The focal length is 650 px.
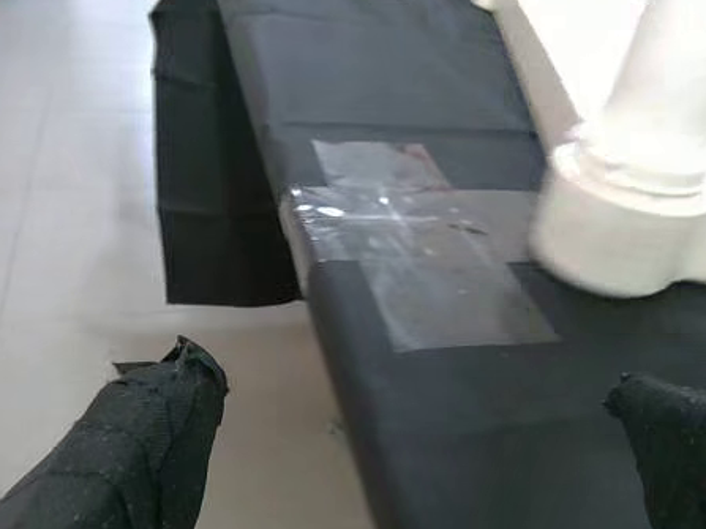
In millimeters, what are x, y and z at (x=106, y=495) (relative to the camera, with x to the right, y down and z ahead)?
(-25, 23, 65)

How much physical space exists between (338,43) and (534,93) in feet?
0.50

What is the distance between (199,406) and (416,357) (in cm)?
12.7

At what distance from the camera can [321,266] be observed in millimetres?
247

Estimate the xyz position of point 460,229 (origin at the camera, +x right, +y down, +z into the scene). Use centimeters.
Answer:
(4.8, -1.5, 28.4)

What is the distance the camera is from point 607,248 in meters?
0.24

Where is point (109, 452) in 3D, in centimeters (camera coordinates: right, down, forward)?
(-2.6, 2.1, 7.0)

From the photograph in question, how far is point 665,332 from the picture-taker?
24.0 cm

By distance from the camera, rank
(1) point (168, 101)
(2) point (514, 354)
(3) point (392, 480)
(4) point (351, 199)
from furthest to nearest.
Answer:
(1) point (168, 101), (4) point (351, 199), (2) point (514, 354), (3) point (392, 480)

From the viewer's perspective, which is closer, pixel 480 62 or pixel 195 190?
pixel 480 62

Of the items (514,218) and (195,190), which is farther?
(195,190)

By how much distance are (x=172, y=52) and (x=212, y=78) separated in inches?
2.06

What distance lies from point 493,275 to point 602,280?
0.139ft

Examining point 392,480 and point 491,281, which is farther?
point 491,281

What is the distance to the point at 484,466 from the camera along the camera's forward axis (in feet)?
0.58

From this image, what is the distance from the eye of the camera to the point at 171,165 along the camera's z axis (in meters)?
0.88

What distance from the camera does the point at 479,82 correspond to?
0.46 m

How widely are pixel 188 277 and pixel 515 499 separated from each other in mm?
887

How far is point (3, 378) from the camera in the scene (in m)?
1.01

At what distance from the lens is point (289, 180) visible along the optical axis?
0.993 feet

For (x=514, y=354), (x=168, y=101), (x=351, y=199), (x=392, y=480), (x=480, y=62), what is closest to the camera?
(x=392, y=480)

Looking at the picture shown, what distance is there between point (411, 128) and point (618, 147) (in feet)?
0.49

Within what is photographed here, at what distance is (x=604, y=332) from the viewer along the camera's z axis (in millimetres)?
235
